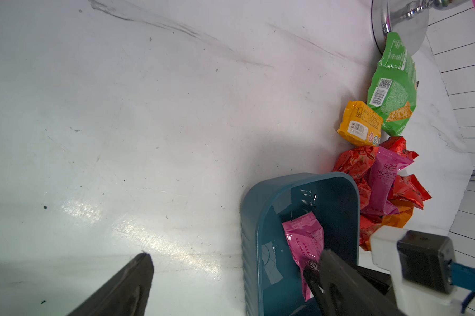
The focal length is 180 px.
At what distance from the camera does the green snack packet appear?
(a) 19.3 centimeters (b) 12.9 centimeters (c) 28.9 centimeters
c
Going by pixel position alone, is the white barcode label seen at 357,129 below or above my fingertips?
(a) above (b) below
a
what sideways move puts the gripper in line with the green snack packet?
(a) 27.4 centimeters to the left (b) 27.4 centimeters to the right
b
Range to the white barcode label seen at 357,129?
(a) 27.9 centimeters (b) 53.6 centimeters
a
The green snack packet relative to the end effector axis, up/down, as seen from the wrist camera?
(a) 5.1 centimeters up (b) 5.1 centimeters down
a
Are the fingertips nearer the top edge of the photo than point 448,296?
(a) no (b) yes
b
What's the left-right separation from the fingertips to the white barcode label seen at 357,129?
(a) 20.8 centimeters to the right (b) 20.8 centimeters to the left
a
